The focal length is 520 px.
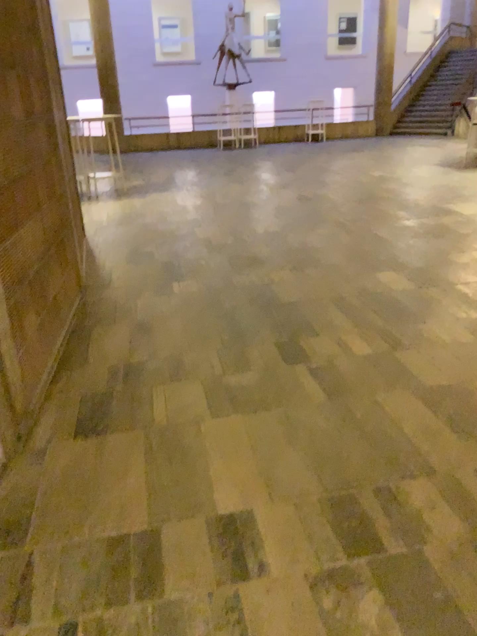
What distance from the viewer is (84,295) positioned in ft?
13.5

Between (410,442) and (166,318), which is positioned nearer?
(410,442)

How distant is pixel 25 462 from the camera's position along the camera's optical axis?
87.9 inches

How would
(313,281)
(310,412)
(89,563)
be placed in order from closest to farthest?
(89,563), (310,412), (313,281)

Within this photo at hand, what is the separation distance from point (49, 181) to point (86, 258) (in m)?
1.47

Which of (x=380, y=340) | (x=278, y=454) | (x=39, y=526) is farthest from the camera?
(x=380, y=340)

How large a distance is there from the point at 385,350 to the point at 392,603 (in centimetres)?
169

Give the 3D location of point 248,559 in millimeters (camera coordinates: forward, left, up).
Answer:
(1709, -36, -808)

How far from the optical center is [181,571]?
1.68 metres

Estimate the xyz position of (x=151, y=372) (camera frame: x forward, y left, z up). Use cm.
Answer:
(295, 48, -35)

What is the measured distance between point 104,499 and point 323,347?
1.59m

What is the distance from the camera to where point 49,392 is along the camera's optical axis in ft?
9.09

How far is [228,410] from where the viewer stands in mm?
2559

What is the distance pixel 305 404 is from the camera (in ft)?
8.41

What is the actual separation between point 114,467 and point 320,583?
38.6 inches

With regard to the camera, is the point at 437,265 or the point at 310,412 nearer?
the point at 310,412

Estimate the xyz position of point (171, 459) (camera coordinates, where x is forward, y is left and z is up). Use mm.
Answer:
(2215, 279, -628)

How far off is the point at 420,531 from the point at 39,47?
3.59 m

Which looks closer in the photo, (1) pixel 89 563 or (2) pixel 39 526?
(1) pixel 89 563

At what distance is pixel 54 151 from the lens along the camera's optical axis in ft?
12.3

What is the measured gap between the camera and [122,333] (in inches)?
136

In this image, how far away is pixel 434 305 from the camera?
3.65 m

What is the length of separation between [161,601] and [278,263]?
3.38 meters
